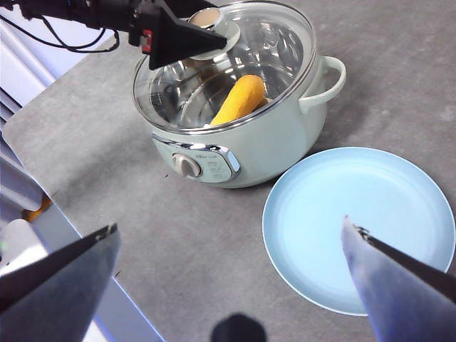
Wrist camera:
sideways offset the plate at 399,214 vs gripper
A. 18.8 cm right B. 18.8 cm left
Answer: A
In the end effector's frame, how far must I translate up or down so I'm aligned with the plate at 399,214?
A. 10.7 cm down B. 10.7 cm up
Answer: A
